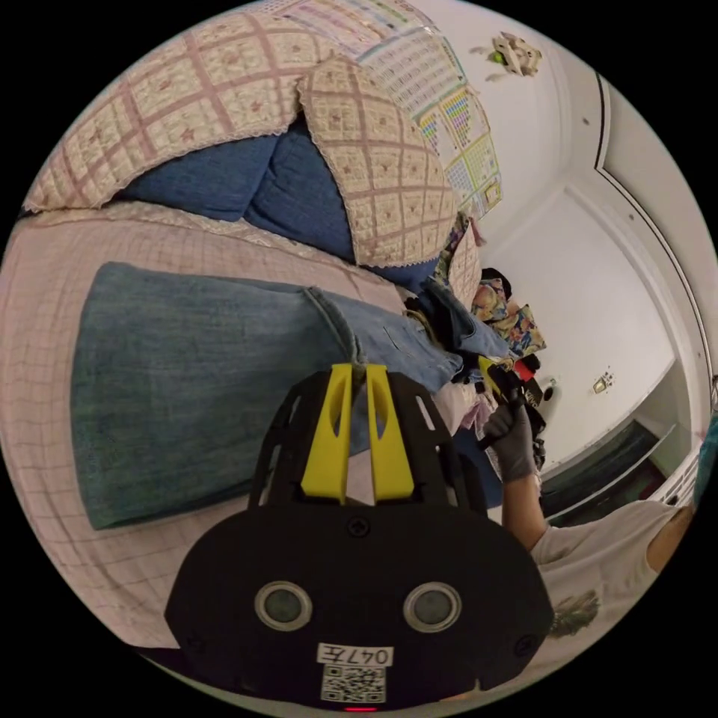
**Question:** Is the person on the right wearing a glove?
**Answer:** Yes, the person's visible hand is covered by a dark glove.

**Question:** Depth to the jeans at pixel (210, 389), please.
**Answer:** Close to 0.216 m.

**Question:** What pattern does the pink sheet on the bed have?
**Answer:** The pink sheet has a grid pattern of thin lines.

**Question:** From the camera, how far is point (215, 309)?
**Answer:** That's 0.274 m.

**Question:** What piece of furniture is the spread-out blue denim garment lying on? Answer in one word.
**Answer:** Bed

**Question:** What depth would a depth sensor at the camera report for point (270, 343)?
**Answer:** I'd say 0.313 m.

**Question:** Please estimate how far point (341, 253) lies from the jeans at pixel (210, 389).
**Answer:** The distance is about 0.811 m.

